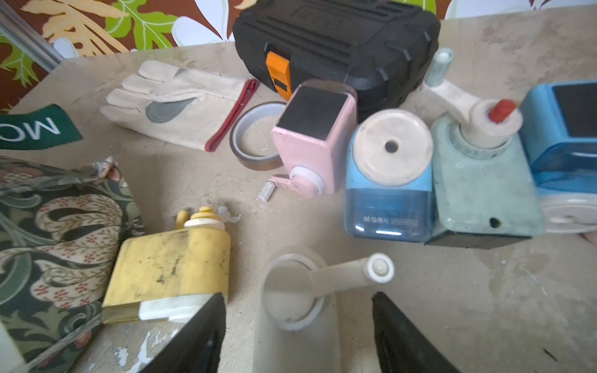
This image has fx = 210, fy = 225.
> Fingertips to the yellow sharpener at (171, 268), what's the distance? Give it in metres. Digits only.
0.11
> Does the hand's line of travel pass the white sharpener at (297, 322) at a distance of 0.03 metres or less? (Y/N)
Y.
